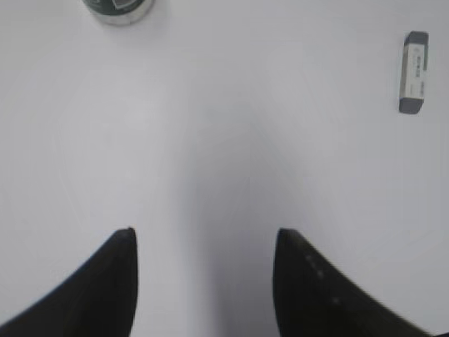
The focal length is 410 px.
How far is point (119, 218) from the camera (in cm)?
33.3
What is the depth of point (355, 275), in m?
0.33
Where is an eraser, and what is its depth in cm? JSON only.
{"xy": [416, 46], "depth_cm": 33.6}
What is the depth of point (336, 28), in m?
0.35
